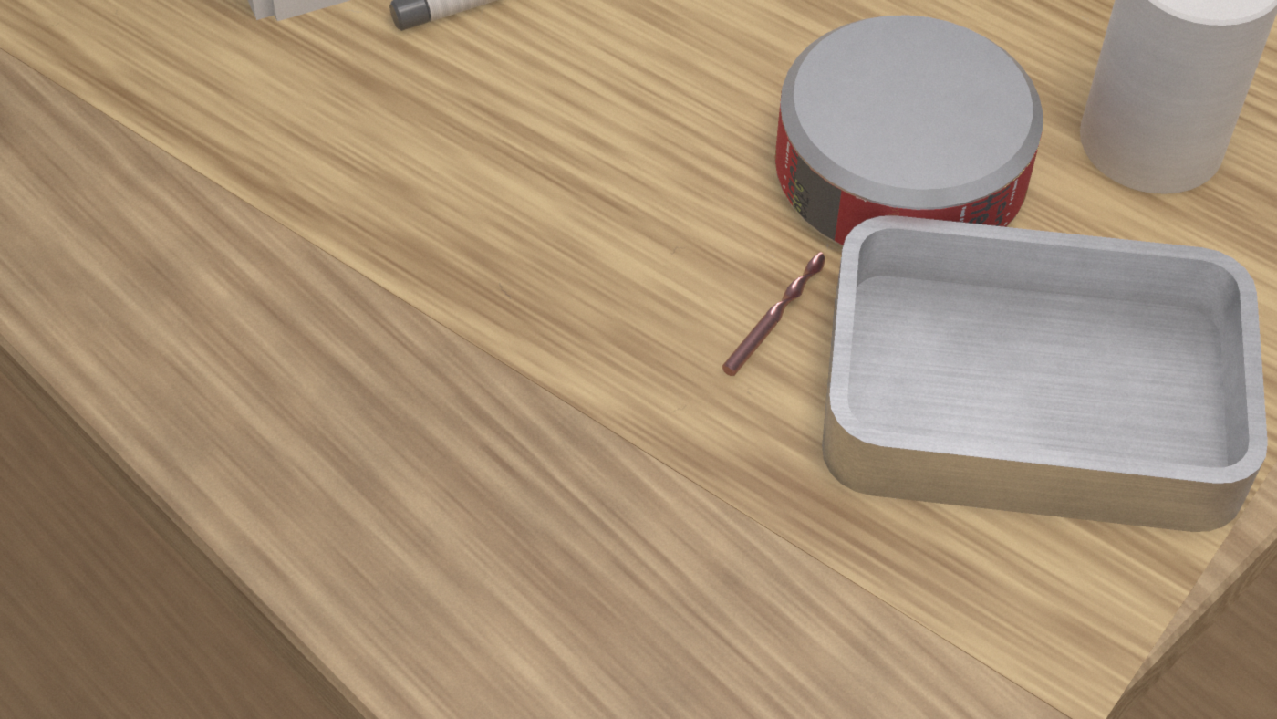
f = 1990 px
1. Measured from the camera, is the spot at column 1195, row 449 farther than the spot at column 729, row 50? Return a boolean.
False
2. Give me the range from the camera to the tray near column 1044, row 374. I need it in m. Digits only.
0.616
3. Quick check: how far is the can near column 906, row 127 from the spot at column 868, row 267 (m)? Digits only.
0.046
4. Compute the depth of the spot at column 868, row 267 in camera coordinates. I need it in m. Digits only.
0.633
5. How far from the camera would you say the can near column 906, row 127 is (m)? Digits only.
0.634
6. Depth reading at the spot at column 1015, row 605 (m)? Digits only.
0.571
